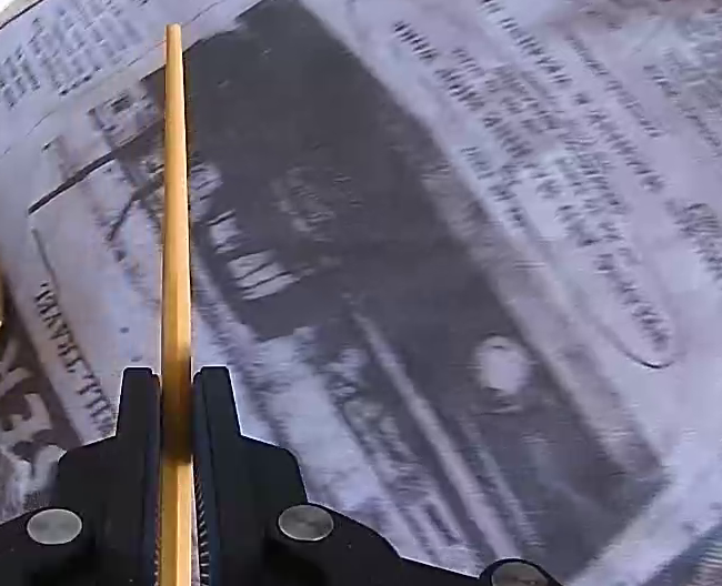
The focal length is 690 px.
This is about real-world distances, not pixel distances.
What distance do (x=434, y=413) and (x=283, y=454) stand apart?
0.061 m

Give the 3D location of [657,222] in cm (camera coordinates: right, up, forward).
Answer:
(7.9, 1.6, 16.8)

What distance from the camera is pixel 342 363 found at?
6.10 inches

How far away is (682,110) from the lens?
179mm

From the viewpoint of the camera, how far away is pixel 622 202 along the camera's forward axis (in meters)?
0.169

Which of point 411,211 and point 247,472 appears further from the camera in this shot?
point 411,211

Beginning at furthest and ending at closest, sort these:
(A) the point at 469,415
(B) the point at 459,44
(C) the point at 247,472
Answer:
(B) the point at 459,44
(A) the point at 469,415
(C) the point at 247,472

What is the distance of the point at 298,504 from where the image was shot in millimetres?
84

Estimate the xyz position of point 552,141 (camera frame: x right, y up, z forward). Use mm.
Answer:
(52, 38, 173)

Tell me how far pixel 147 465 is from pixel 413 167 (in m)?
0.107

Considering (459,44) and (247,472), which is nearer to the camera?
(247,472)

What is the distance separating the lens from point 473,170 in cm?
17.0

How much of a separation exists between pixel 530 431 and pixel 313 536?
3.37 inches

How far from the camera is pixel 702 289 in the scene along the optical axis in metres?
0.163

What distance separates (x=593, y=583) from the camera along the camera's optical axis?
0.465 feet

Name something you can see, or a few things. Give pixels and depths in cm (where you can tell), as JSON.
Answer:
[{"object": "tablecloth", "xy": [517, 179], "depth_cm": 17.0}, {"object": "yellow chopstick", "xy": [174, 201]}]

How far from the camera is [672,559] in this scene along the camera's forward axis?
144 millimetres

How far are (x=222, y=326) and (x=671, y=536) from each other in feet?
0.394
